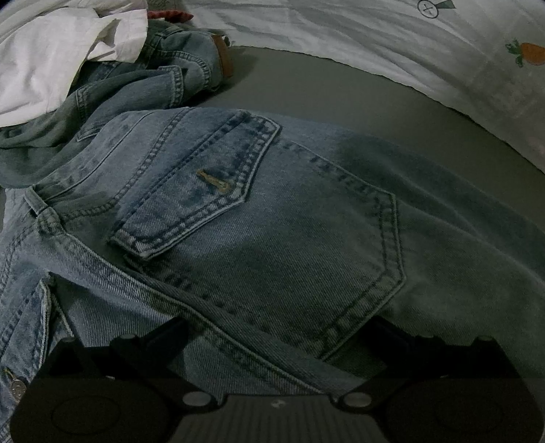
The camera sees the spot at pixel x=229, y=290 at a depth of 137 mm.
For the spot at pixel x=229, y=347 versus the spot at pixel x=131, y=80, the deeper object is the spot at pixel x=131, y=80.
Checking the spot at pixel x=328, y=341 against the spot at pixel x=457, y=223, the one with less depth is the spot at pixel x=328, y=341.
